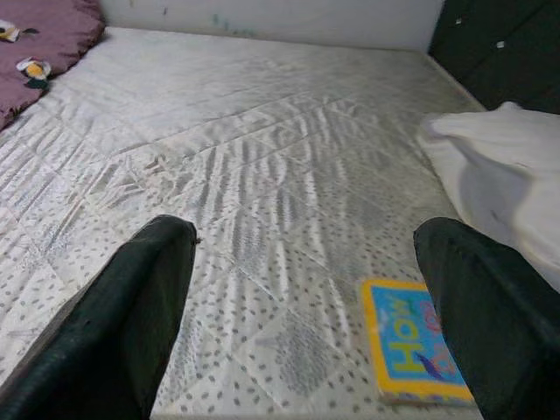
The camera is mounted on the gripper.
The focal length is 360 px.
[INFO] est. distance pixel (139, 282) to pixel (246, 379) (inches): 15.8
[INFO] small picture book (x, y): (411, 350)
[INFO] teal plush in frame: nope
